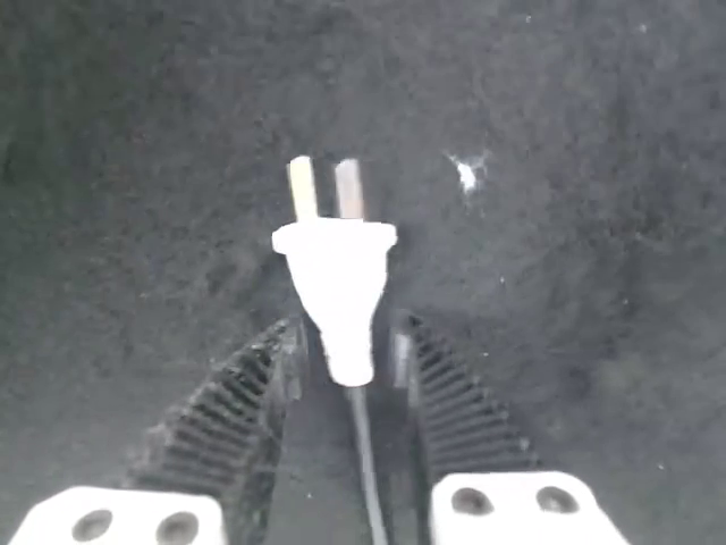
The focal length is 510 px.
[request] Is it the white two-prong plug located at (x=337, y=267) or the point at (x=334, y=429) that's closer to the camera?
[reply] That's the white two-prong plug located at (x=337, y=267).
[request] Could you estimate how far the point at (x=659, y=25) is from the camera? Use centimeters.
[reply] I'd estimate 10.6 cm.
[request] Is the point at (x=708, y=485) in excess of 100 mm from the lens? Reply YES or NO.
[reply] YES
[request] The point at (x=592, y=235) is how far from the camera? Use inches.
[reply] 4.7 in from the camera.
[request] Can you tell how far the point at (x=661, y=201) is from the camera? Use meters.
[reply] I'd estimate 0.119 m.
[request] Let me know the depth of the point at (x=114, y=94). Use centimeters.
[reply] 10.4 cm, roughly.
